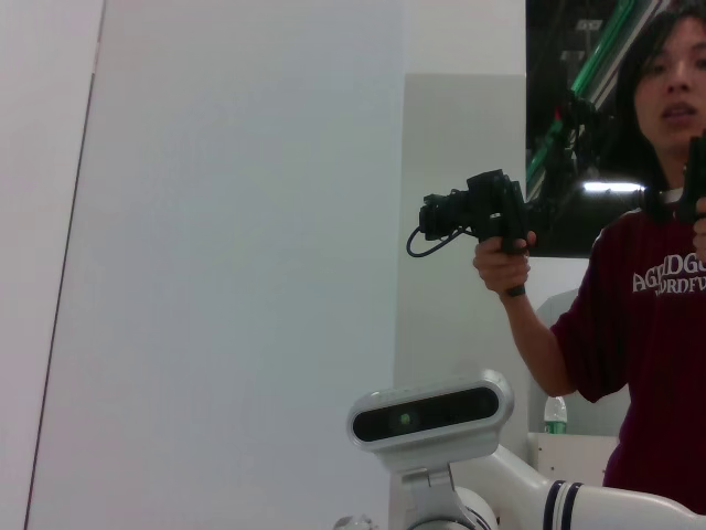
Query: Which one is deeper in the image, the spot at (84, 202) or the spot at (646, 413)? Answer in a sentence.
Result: Ranking the spot at (646, 413) and the spot at (84, 202) by depth, the farther comes out as the spot at (646, 413).
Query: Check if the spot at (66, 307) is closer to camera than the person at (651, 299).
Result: Yes
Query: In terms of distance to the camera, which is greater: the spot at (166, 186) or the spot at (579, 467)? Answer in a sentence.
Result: Checking the spot at (166, 186) against the spot at (579, 467), the farther from the camera turns out to be the spot at (579, 467).
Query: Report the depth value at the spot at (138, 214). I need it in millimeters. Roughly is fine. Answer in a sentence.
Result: In camera coordinates, the spot at (138, 214) has a depth of 798 mm.
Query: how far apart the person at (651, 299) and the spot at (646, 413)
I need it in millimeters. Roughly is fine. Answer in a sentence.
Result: The 3D distance between the person at (651, 299) and the spot at (646, 413) comes to 174 mm.
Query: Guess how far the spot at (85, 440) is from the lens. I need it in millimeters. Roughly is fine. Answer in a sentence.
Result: By my estimate, the spot at (85, 440) is 727 mm from the camera.
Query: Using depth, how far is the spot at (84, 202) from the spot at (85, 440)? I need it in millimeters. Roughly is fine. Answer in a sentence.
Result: The actual distance between the spot at (84, 202) and the spot at (85, 440) is close to 272 mm.
